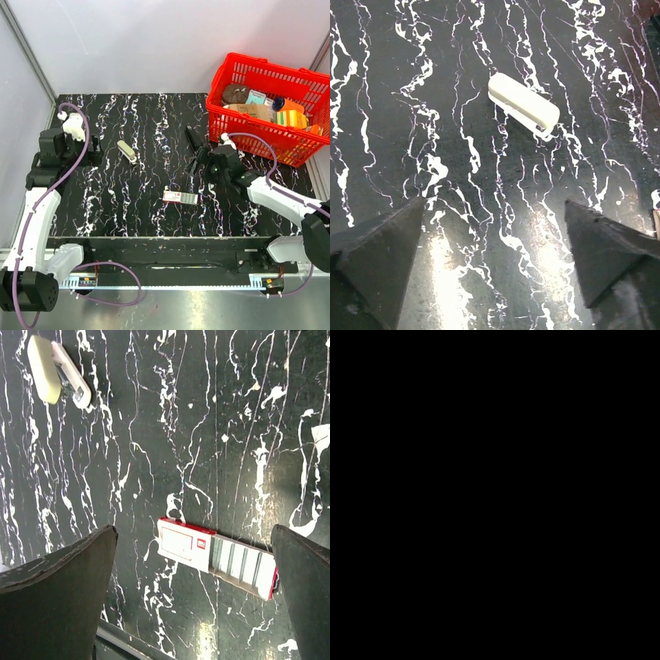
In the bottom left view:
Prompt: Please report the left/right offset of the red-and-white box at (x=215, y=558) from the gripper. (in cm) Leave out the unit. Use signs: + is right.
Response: 1.8

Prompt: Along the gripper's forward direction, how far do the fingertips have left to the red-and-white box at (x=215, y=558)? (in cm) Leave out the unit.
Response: 3.9

